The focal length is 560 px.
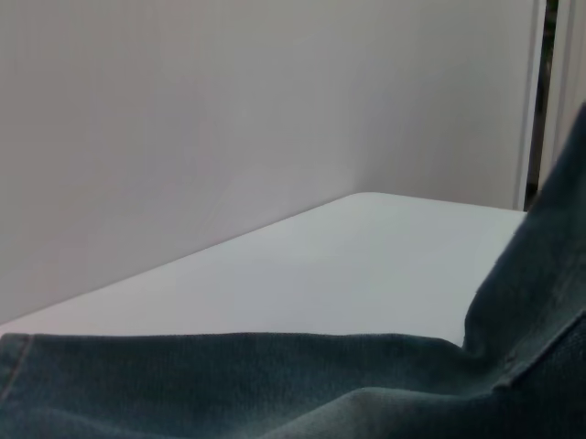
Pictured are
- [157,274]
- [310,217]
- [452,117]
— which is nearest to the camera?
[157,274]

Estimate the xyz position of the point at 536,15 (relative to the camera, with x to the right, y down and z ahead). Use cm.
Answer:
(51.6, -42.9, 116.6)

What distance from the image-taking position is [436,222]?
0.579 metres

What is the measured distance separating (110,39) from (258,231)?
0.237 meters

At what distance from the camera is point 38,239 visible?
39.8cm

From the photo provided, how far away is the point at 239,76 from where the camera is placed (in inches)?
20.81

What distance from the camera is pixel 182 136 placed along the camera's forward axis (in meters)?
0.487

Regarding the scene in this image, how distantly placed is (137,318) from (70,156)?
126 millimetres

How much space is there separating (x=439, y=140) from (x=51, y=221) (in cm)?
66.7

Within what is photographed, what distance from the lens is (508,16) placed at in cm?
105.1

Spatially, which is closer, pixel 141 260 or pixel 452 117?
pixel 141 260

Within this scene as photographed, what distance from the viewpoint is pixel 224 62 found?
20.09 inches

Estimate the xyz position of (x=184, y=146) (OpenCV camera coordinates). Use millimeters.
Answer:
(-90, -66, 490)

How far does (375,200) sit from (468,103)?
40.4 cm

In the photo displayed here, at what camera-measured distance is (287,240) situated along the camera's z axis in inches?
21.37

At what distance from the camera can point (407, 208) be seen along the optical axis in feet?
2.082

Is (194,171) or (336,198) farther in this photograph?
(336,198)

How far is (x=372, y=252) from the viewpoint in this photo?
1.635ft

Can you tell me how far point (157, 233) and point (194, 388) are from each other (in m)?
0.215

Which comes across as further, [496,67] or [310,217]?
[496,67]

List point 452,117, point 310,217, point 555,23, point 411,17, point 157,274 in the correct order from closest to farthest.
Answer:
point 157,274
point 310,217
point 411,17
point 452,117
point 555,23

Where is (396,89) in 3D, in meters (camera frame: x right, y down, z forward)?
(0.149, -0.182, 0.767)

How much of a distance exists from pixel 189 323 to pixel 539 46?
1111 millimetres
